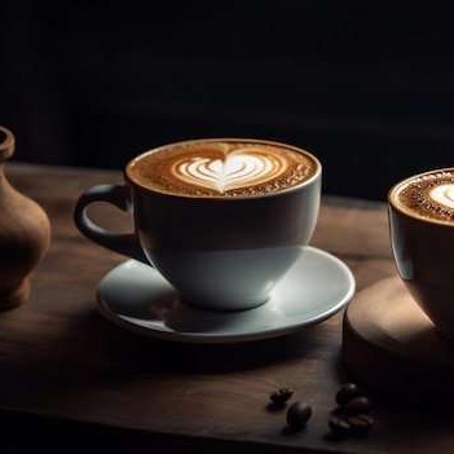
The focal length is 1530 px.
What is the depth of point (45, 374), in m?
0.777
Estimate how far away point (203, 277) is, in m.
0.814
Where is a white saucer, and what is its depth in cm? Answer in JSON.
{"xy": [194, 325], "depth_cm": 81.4}
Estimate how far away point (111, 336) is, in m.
0.823
